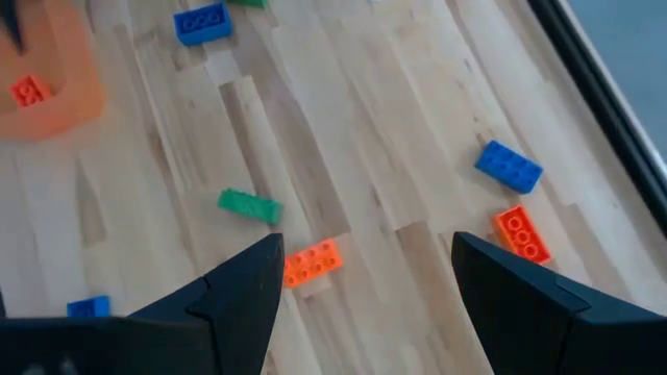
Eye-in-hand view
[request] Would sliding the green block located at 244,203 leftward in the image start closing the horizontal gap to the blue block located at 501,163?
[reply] No.
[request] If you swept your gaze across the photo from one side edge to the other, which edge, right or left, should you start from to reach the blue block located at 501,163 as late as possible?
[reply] Left.
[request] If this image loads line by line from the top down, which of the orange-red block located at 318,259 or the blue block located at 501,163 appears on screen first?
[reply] The blue block.
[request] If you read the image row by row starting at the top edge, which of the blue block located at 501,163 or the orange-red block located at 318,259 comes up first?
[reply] The blue block.
